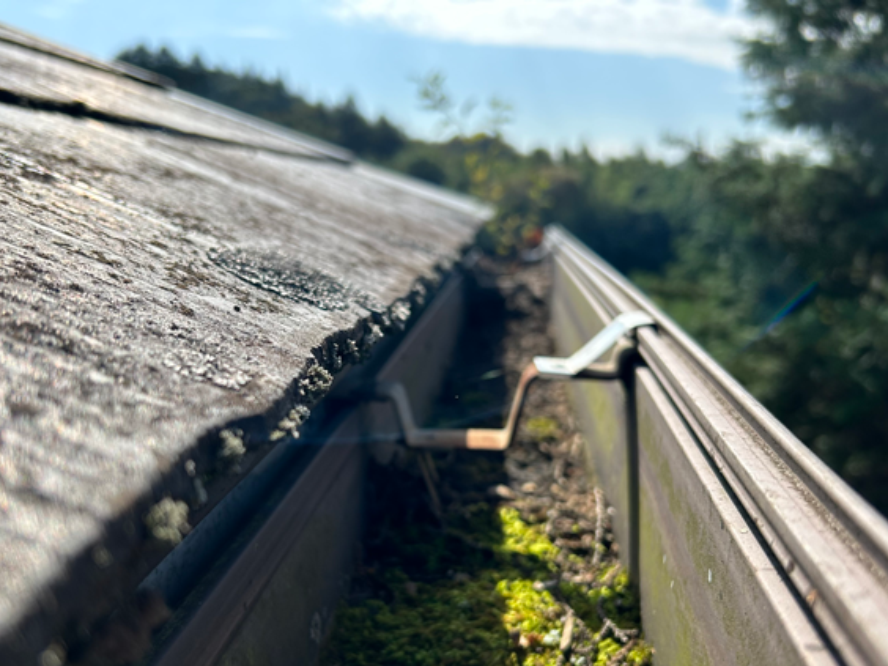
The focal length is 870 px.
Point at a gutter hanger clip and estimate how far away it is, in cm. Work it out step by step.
Position in the image: (534, 370)
Edge pixels: (402, 436), (654, 323)
Size in the image = √((654 - 402)² + (436 - 323)²) = 276 px
True size ≈ 11.2 cm
Distance = focal length × true size / size in the image = 870 × 11.2 / 276 = 35.3 cm
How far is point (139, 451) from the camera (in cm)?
13.6
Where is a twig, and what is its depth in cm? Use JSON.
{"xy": [564, 647], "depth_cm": 29.1}
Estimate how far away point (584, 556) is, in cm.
35.4
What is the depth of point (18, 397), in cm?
13.9
